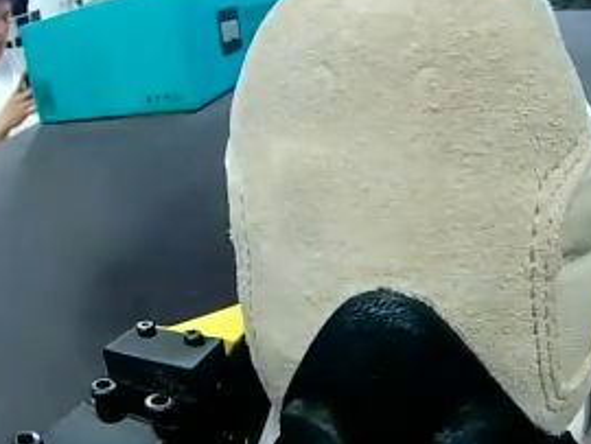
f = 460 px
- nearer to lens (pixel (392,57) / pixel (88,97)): pixel (392,57)
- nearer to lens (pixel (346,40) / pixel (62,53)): pixel (346,40)
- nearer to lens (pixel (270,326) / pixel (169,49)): pixel (270,326)
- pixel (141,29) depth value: 18 in
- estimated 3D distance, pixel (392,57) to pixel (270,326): 2 in
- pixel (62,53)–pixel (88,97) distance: 3 in
